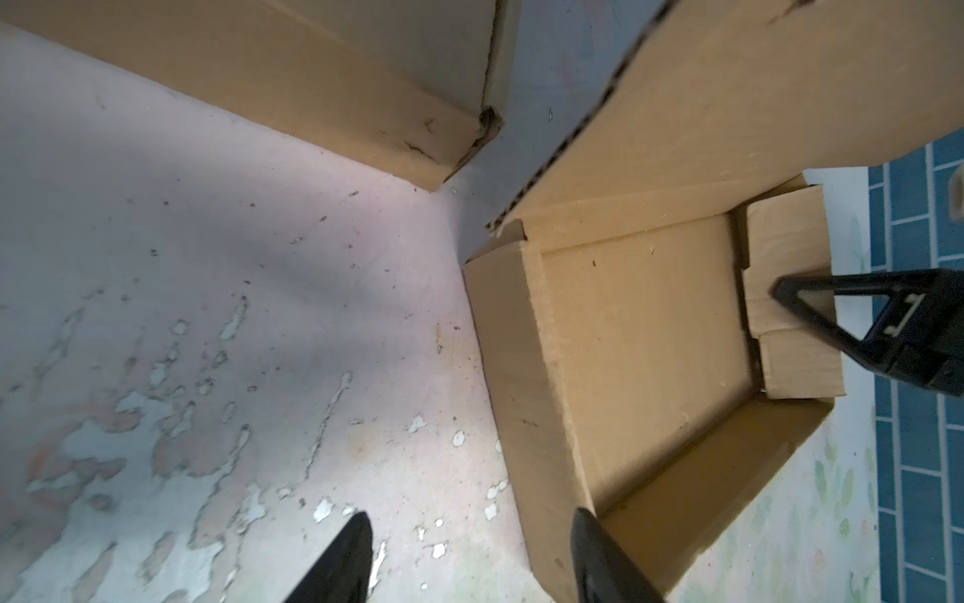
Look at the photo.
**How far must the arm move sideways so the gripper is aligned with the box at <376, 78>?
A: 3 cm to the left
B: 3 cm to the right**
A: 3 cm to the left

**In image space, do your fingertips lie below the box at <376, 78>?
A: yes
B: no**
A: yes

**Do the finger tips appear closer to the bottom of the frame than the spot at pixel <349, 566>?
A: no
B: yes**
A: no

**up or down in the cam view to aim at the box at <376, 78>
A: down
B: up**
B: up

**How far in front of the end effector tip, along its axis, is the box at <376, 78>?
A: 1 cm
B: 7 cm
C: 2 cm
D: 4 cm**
B: 7 cm

